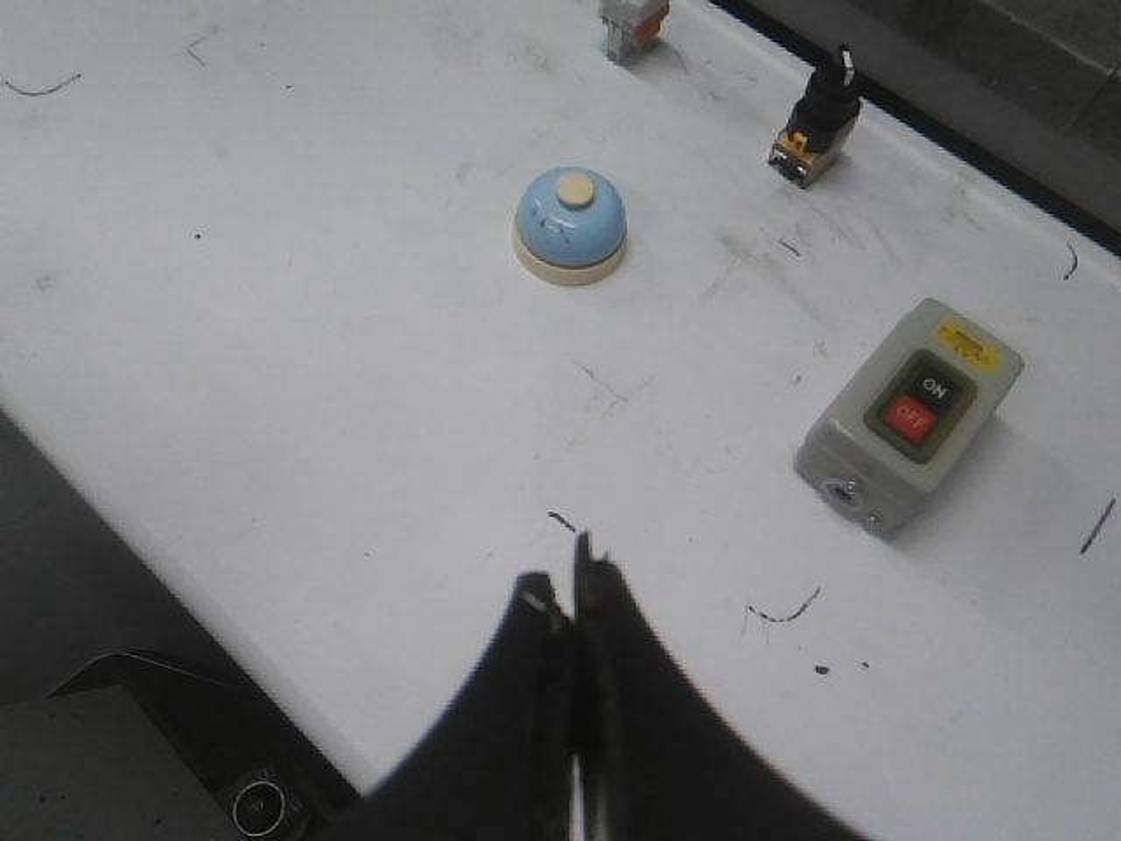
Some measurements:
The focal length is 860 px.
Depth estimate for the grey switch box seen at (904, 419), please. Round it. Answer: 38 centimeters
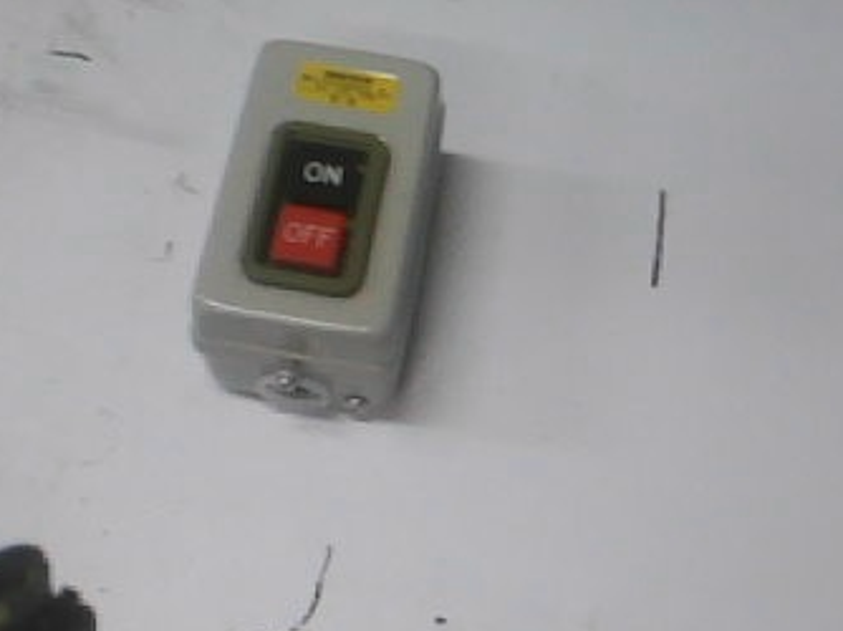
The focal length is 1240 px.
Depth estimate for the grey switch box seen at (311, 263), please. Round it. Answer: 33 centimeters
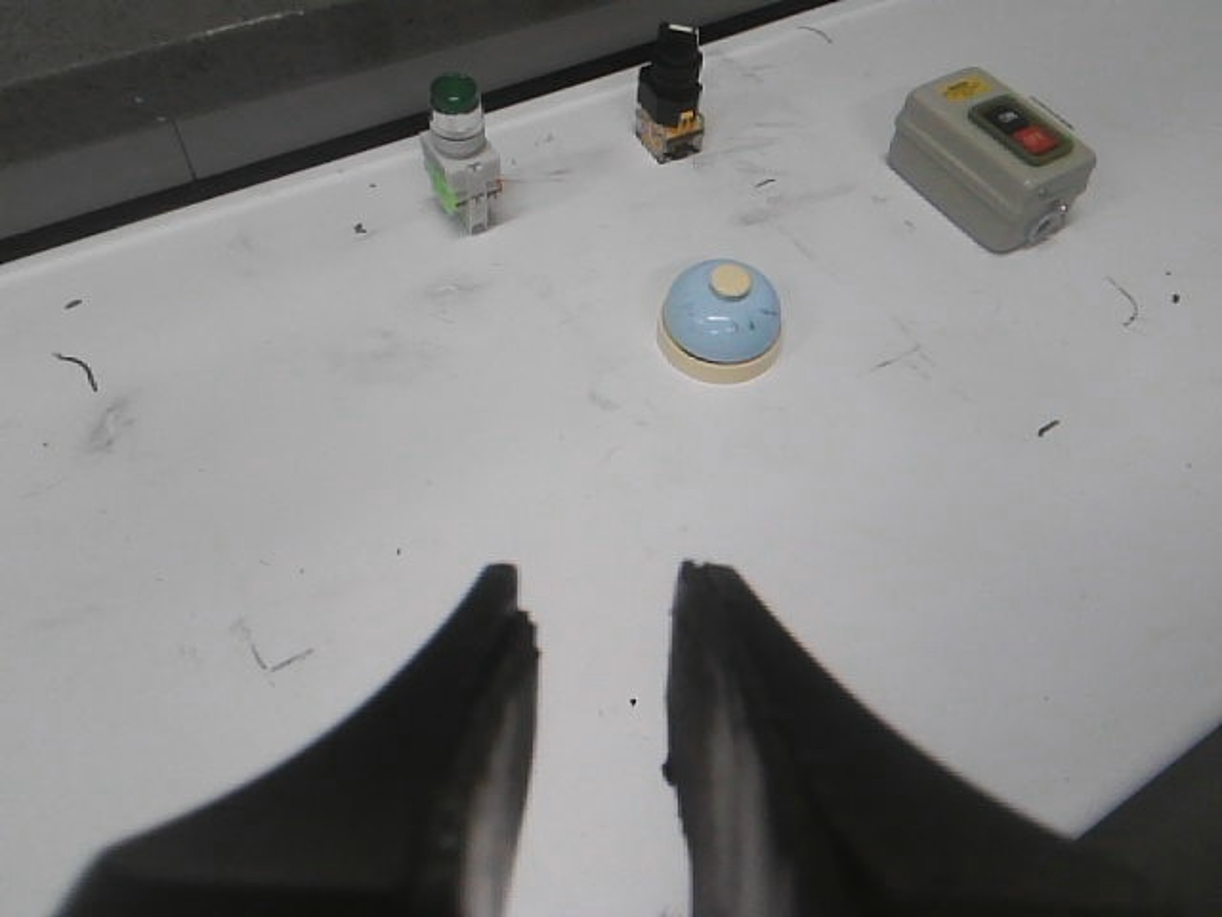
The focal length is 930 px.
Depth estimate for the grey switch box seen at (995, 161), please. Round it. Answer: 50 centimeters
